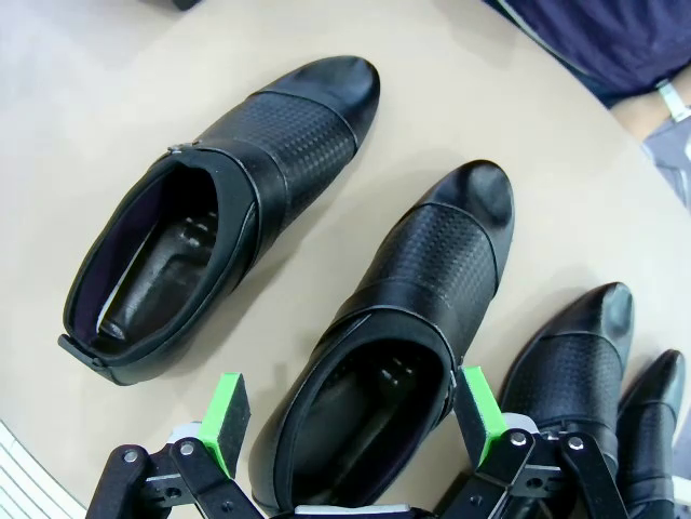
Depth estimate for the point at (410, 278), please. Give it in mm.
around 204 millimeters
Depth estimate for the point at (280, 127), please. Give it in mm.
around 219 millimeters
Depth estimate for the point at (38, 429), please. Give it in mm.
around 215 millimeters
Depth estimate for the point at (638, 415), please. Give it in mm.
around 262 millimeters
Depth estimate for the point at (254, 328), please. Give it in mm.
around 254 millimeters
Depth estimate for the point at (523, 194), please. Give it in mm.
around 300 millimeters
